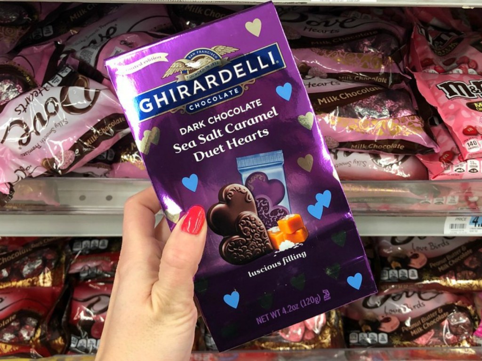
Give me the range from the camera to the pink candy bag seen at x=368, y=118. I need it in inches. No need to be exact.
25

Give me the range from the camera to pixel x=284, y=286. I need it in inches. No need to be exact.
20

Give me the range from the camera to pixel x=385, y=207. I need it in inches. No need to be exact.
24

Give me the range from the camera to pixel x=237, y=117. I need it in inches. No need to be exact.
19

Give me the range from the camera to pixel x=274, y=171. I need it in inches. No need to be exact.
19

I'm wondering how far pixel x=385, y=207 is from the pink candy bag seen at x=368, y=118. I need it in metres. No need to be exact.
0.09

